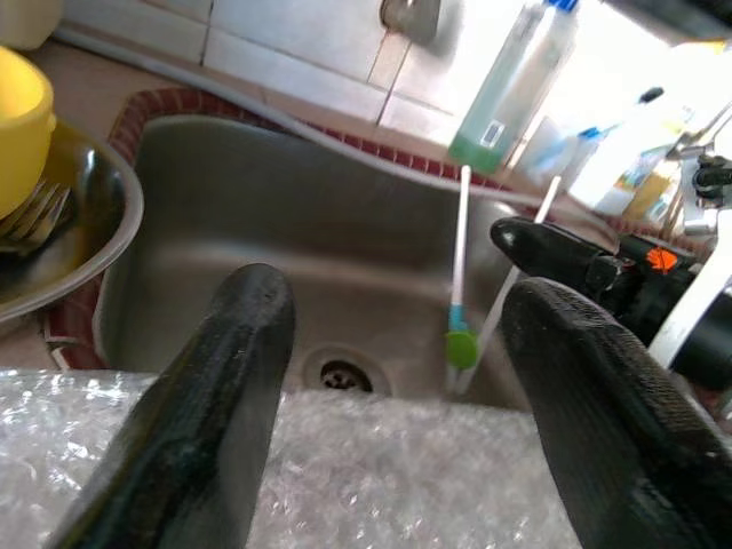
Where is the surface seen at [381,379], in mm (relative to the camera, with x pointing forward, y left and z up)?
(454, -12, -104)

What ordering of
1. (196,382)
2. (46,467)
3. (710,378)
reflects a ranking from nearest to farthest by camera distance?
(196,382) → (46,467) → (710,378)

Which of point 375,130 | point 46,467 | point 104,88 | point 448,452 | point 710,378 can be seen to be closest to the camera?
point 46,467

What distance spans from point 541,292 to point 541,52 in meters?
0.463

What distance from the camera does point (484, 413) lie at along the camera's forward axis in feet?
0.472

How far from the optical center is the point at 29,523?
8.8 centimetres

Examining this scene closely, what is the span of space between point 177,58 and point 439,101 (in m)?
0.285

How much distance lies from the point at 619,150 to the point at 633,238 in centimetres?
41.1

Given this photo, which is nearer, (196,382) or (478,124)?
(196,382)

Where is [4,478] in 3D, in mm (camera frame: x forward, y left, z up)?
(92, 73, -41)

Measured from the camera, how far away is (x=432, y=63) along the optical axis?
0.509 m

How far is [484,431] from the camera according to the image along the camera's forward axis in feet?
0.459

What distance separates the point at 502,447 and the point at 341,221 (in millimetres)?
368

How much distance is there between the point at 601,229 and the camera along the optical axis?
564 mm

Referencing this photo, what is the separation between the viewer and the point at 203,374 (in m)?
0.063

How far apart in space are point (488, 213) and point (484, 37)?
0.195 metres

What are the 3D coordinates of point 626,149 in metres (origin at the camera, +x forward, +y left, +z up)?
(0.568, -0.319, 0.154)

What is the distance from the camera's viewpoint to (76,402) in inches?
4.17

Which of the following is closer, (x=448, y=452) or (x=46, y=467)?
(x=46, y=467)

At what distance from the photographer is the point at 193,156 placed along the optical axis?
382 mm

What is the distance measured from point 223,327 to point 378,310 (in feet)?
1.470

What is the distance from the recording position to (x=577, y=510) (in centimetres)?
7.1

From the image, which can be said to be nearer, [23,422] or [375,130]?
[23,422]
